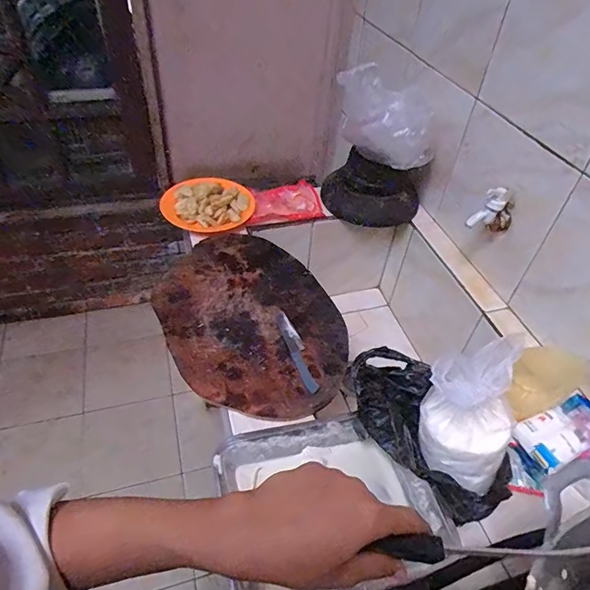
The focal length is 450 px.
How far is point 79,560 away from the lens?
293 millimetres

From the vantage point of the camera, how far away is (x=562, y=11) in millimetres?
691

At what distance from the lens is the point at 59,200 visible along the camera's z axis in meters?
1.515

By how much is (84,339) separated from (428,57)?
156.0 centimetres

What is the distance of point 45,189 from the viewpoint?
1.469 meters

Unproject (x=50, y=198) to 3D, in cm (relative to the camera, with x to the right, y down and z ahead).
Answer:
(-82.5, -32.5, 150.6)

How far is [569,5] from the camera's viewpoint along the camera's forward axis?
676 mm

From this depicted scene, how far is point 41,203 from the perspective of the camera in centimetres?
151.7

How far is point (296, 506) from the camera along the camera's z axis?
0.283 metres

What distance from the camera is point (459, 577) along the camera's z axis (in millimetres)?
515

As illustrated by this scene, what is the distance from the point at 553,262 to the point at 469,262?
7.88 inches

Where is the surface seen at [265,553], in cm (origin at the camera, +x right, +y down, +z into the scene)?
(-1.8, 15.6, 27.0)

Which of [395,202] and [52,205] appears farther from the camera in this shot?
[52,205]

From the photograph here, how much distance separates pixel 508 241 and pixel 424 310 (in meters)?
0.324

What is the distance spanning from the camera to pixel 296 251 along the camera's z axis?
1.164 m

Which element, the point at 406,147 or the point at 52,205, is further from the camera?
the point at 52,205

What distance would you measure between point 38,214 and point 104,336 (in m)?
0.527

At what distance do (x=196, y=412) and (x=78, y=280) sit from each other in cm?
72.5

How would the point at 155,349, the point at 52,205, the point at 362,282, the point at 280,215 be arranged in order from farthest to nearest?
the point at 155,349 → the point at 52,205 → the point at 362,282 → the point at 280,215

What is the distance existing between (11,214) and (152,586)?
124.8 centimetres

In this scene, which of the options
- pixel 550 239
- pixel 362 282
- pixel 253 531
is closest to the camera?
pixel 253 531

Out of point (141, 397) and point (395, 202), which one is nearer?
point (395, 202)

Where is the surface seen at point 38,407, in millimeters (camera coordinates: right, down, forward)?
(-906, 398, 1581)
